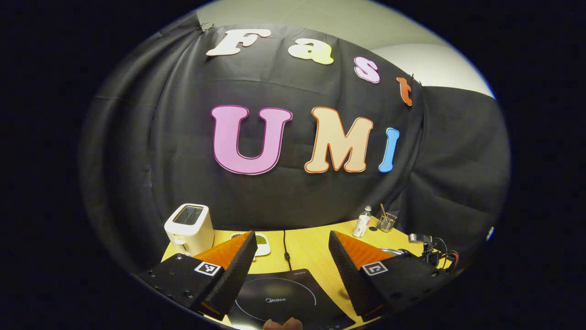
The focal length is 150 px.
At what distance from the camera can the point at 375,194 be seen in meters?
0.764

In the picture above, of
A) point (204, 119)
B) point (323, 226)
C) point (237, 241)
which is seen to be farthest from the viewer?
point (323, 226)

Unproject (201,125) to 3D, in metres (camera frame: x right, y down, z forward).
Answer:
(-0.352, -0.184, 0.458)

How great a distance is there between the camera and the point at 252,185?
552 millimetres

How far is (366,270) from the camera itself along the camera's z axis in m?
0.060

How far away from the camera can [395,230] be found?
60.7cm

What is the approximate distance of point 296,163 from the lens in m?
0.573

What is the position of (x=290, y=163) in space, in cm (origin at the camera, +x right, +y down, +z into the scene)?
(-1.1, -2.0, 56.8)

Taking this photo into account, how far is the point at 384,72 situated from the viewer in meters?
0.605

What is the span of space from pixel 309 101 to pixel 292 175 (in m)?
0.344

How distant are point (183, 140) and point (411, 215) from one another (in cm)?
150.3

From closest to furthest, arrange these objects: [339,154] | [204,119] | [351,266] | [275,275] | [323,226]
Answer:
[351,266]
[275,275]
[204,119]
[339,154]
[323,226]

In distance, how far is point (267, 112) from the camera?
49.3 cm

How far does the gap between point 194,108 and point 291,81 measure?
0.406m

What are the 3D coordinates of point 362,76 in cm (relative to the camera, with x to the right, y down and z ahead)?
(36.1, -54.7, 56.3)

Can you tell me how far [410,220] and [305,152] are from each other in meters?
1.067

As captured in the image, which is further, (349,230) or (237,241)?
(349,230)

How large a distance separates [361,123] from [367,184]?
0.373 metres

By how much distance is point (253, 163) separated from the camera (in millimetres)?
533

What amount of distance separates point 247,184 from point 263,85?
1.451ft

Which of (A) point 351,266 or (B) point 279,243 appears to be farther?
(B) point 279,243

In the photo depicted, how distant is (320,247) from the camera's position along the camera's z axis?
1.654 ft
